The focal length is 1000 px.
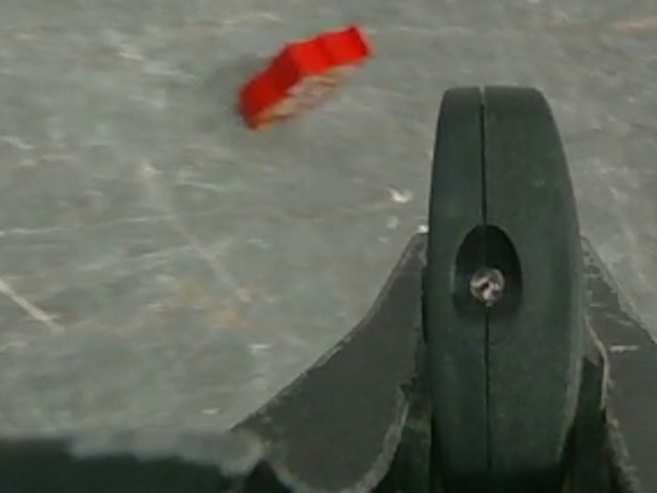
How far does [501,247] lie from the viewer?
0.08 m

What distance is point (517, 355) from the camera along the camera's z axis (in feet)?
0.27

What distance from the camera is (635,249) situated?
65.9 cm

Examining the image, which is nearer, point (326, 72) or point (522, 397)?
point (522, 397)

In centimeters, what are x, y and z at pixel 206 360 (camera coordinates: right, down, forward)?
(-5.4, 5.2, 49.0)

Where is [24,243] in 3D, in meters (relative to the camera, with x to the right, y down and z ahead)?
(-0.130, -0.003, 0.469)

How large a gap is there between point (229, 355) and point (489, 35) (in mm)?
300

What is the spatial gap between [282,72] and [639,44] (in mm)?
369

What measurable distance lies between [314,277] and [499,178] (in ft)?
1.47

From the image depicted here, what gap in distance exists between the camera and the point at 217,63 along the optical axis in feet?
1.80

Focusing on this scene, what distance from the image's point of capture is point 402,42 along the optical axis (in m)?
0.62

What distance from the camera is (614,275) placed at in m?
0.64

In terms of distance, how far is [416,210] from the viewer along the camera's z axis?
58.0 centimetres

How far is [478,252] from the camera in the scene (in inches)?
3.37

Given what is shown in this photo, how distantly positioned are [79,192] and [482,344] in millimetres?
425

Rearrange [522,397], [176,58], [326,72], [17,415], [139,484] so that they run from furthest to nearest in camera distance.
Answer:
[176,58] → [326,72] → [17,415] → [522,397] → [139,484]

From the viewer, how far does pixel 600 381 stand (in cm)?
9.3

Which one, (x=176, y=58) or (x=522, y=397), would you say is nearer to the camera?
(x=522, y=397)

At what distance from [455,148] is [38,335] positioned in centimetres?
39.6

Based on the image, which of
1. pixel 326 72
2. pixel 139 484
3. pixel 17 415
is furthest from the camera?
pixel 326 72

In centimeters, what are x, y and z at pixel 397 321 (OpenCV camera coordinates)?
(0.8, 0.8, 11.3)

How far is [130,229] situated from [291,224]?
0.277 ft

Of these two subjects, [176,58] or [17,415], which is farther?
[176,58]
